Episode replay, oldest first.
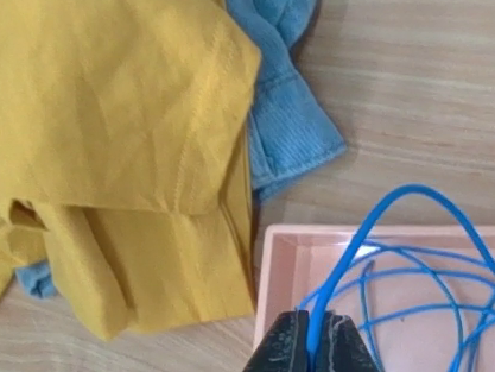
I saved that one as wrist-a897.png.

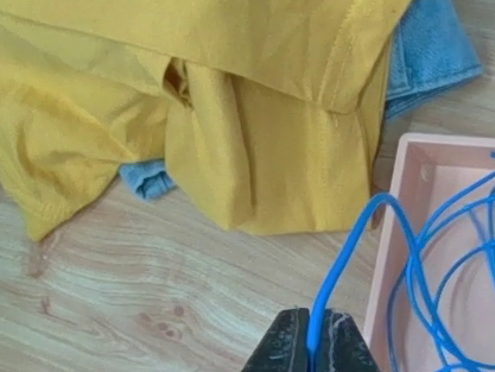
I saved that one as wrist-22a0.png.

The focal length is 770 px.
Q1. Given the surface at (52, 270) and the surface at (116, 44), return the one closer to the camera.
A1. surface at (116, 44)

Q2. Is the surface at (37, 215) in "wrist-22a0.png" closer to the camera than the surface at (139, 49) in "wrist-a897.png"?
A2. Nope.

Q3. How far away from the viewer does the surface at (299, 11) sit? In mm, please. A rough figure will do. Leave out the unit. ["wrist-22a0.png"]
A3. 295

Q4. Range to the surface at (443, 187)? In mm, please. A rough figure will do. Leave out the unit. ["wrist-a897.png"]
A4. 335

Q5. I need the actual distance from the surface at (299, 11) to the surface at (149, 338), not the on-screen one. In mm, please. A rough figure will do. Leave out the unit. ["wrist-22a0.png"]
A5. 175

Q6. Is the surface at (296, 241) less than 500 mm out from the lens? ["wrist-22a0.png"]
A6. Yep.

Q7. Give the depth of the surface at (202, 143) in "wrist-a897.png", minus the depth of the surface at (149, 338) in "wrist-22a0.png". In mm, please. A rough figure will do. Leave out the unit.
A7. -61

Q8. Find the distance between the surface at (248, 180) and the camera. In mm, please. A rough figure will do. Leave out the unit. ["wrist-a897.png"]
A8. 341

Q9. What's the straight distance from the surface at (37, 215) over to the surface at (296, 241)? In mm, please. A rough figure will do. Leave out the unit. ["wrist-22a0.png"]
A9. 141

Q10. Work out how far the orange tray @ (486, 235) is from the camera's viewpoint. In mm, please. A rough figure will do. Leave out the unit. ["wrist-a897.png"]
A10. 295

